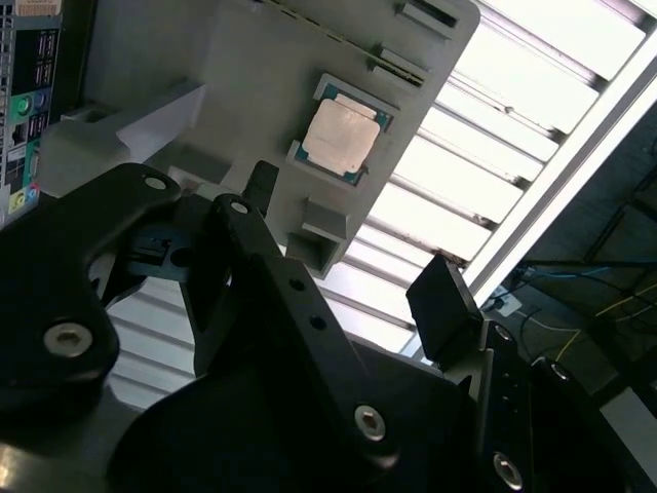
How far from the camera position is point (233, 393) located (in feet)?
0.222

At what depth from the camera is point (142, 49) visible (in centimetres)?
25.9

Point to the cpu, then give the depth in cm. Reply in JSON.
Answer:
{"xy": [340, 138], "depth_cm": 27.0}

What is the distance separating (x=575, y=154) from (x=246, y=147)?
23.8cm

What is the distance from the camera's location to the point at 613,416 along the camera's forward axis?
153.9 cm

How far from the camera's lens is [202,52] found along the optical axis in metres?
0.260

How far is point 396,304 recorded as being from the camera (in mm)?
366

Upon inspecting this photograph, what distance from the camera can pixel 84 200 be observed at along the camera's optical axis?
83 mm

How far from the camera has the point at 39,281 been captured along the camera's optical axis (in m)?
0.062

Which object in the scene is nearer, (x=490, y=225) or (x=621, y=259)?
(x=490, y=225)

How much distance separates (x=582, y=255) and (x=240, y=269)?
1442mm

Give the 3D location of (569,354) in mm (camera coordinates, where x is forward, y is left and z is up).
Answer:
(1481, -892, -406)

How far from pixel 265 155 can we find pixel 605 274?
4.533 ft

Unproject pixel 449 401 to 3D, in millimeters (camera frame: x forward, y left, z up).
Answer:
(86, -26, -33)

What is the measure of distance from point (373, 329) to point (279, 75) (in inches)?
9.23

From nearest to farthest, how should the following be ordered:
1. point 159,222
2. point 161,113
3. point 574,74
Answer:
point 159,222 → point 161,113 → point 574,74

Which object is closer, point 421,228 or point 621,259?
point 421,228

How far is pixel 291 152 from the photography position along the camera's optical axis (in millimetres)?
279
